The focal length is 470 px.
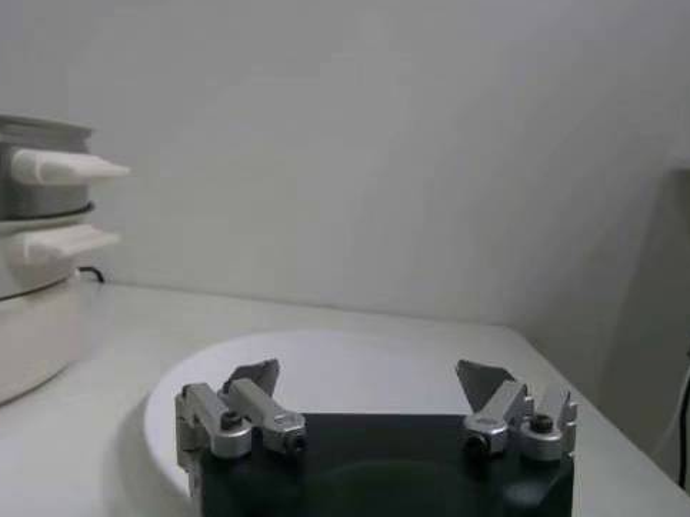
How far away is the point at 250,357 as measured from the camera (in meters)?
0.464

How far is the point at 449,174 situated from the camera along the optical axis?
2.231 ft

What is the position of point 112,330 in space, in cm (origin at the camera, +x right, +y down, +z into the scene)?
(-26.9, 8.3, 53.9)

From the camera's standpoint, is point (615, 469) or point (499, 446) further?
point (615, 469)

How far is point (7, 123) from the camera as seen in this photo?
0.317 metres

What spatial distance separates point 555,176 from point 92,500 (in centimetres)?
66.4

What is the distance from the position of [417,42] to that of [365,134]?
0.472 feet

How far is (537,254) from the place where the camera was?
703 mm

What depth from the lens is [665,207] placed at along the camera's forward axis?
2.258 ft

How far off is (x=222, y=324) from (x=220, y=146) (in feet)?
0.848

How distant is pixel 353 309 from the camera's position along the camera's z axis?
71.9cm

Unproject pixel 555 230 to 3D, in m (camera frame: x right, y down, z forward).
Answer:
(0.314, -0.042, 0.696)

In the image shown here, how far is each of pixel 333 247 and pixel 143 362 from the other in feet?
1.050

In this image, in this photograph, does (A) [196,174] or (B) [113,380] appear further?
(A) [196,174]

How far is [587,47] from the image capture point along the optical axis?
2.109 ft

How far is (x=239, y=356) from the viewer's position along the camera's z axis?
460mm

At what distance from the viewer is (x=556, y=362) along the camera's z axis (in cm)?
73.8

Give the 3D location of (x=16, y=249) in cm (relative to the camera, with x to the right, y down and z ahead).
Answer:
(-23.3, -0.7, 33.1)

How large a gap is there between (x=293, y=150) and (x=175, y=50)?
0.697 feet

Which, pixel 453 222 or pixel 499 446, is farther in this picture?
pixel 453 222

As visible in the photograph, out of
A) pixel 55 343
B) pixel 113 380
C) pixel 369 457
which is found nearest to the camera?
pixel 369 457

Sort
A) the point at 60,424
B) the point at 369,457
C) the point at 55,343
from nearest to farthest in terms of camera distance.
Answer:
the point at 369,457
the point at 60,424
the point at 55,343

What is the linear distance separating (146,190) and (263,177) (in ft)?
0.571
